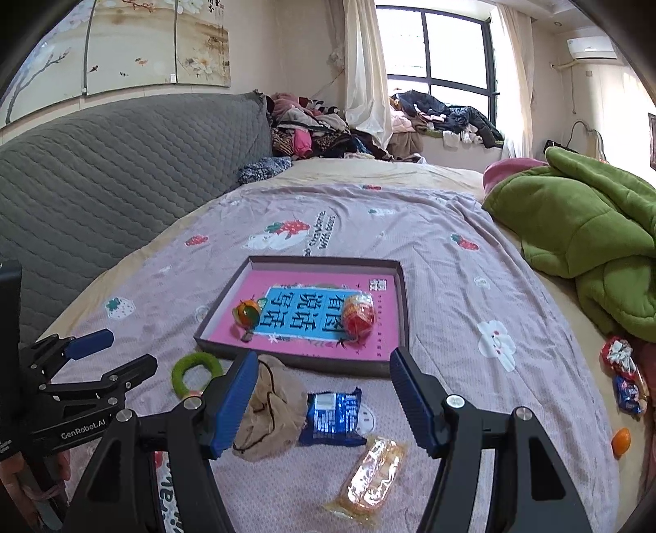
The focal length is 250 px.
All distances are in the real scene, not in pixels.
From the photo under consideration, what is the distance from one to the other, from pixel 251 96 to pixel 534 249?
74.93 inches

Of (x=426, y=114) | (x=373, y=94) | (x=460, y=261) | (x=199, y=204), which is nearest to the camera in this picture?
(x=460, y=261)

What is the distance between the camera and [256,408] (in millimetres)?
242

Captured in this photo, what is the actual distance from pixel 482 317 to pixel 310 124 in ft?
6.200

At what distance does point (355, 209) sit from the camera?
28.03 inches

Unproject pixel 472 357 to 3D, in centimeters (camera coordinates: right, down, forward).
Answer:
(20.4, 9.8, 29.7)

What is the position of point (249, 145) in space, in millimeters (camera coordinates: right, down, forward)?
(-463, -860, 1309)

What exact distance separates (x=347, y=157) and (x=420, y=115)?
53.09 inches

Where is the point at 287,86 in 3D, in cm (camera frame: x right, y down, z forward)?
(-40.9, -215.5, 205.8)

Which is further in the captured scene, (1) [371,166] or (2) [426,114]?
(2) [426,114]

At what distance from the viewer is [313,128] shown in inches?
65.97

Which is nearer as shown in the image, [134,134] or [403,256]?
[403,256]

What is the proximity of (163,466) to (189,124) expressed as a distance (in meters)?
1.254

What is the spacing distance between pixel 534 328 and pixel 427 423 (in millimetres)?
402

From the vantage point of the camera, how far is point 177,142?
807 mm

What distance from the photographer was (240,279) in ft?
1.527

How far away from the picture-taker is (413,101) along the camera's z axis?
2.195m

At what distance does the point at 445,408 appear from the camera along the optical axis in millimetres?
72

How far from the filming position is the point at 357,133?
1936 millimetres

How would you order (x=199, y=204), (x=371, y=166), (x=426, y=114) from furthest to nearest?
(x=426, y=114) > (x=371, y=166) > (x=199, y=204)

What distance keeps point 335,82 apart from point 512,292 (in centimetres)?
262.8

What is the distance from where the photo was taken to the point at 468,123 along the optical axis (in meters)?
1.971
